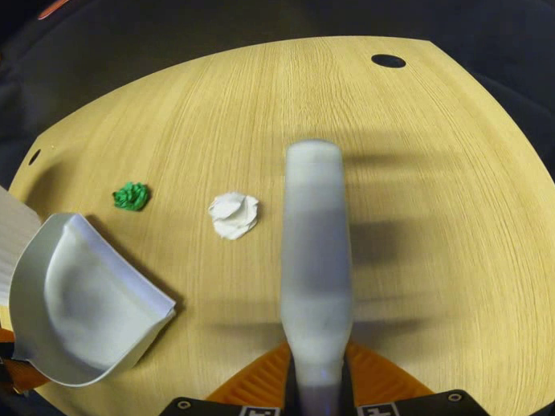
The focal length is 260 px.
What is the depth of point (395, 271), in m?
0.177
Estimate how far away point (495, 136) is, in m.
0.221
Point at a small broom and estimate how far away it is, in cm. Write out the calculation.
Location: (316, 253)
Edges: (280, 297), (352, 297)
Size in the image = 352 - 280 = 72 px
Actual size ≈ 3.3 cm
Depth = focal length * actual size / size in the image = 260 * 3.3 / 72 = 11.9 cm
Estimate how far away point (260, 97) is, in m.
0.270
